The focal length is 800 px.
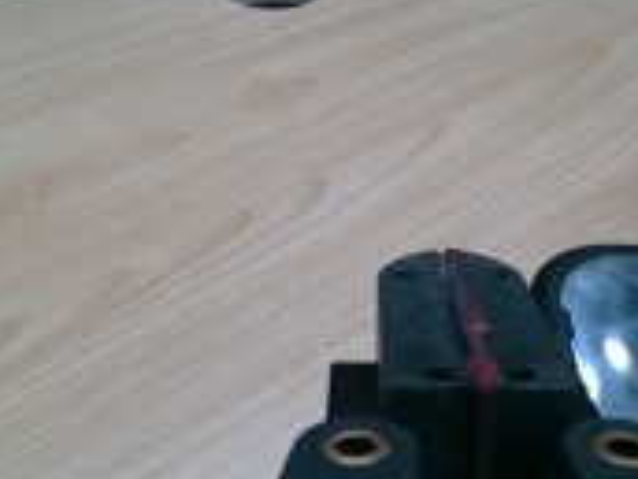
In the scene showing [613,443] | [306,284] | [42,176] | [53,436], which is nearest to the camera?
[613,443]

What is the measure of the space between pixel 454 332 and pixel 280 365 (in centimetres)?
14.8

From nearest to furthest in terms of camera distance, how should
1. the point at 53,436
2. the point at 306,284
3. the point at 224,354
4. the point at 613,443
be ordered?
the point at 613,443, the point at 53,436, the point at 224,354, the point at 306,284

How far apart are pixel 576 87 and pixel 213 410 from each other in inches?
9.16

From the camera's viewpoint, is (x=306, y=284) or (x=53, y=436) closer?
(x=53, y=436)

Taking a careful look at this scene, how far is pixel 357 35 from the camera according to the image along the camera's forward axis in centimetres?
39.6

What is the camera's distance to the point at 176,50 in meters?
0.382

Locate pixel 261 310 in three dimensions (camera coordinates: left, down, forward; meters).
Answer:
(0.017, 0.022, 0.251)

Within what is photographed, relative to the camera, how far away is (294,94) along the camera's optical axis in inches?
13.85

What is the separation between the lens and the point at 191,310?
25.1 centimetres

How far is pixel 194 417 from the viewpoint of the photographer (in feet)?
0.718

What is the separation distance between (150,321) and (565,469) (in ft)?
0.634

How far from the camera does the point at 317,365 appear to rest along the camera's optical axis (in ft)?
0.762

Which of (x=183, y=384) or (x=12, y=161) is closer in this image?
(x=183, y=384)

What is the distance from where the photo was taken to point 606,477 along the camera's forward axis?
0.214 ft

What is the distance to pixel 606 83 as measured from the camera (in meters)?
0.362

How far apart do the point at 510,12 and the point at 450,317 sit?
0.359 metres

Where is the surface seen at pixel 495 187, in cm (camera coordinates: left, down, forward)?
(-6.7, -1.9, 30.0)

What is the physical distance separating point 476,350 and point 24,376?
0.179 meters

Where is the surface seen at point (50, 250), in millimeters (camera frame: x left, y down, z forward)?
(89, 4, 272)

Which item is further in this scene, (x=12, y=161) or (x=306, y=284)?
(x=12, y=161)

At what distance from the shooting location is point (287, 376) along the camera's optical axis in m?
0.229
